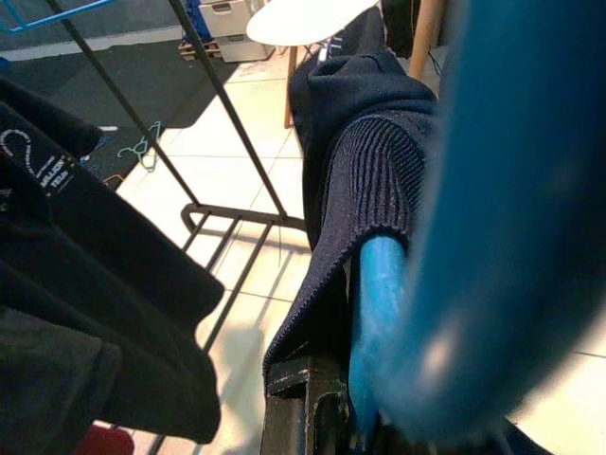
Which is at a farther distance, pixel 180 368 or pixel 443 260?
pixel 180 368

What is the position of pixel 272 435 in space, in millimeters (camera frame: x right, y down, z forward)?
(-6, 36, 67)

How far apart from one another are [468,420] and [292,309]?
0.118ft

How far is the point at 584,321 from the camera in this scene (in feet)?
0.205

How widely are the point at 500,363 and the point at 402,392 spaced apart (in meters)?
0.017

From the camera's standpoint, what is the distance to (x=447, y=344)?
64mm

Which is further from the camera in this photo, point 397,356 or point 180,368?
point 180,368

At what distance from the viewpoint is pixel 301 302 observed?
7.1 cm

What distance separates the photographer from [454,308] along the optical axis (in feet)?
0.204

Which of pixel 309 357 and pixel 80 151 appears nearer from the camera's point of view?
pixel 309 357

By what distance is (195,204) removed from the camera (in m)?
1.115

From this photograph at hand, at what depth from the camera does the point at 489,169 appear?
0.054 metres

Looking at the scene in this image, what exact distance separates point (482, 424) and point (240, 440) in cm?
86.9

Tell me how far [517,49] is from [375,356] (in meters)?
0.053

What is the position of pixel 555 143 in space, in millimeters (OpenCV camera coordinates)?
(32, -11, 50)

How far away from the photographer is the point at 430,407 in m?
0.067

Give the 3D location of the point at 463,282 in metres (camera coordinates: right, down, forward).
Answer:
(0.024, 0.009, 0.060)

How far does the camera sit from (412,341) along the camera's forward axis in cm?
6.7

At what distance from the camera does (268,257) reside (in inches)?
43.27

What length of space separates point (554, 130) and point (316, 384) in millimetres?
54

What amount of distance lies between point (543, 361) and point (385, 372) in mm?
26
